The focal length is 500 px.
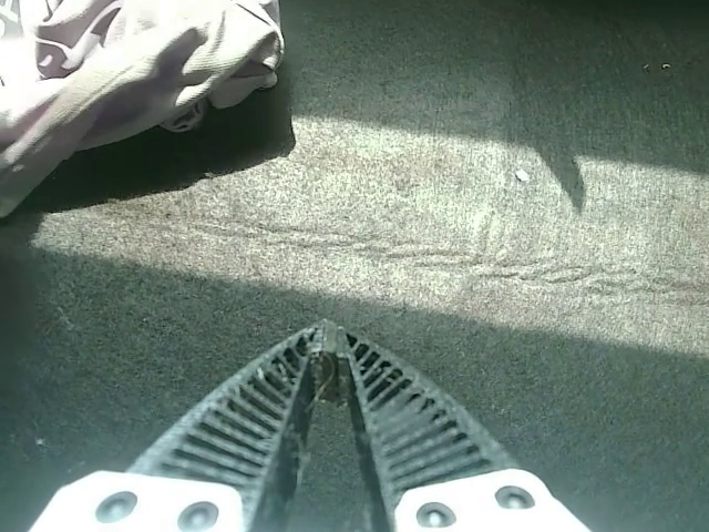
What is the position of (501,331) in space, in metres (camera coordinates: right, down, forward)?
(0.076, 0.037, 0.282)

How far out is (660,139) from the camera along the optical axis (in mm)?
322

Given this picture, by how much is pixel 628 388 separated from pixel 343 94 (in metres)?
0.239

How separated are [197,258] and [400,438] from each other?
214mm

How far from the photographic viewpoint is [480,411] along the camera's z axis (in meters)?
0.270

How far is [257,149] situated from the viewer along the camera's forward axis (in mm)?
297

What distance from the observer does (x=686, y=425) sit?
277 mm

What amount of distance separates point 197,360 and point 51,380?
7.3 cm

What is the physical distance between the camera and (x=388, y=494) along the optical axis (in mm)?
81

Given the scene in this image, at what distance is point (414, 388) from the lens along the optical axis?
4.20 inches

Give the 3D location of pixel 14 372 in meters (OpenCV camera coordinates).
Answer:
(-0.180, 0.055, 0.256)

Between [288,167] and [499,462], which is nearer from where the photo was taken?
[499,462]

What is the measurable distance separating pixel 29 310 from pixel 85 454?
0.081 meters

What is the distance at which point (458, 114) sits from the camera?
31.5 centimetres

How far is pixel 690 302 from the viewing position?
295 millimetres

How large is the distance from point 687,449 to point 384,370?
0.246 meters

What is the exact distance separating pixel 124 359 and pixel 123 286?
3.9 cm

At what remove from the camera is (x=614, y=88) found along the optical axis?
329 millimetres

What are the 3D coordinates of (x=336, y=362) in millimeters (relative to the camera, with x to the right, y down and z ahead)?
(-8, 24, 125)

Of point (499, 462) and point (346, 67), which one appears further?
point (346, 67)
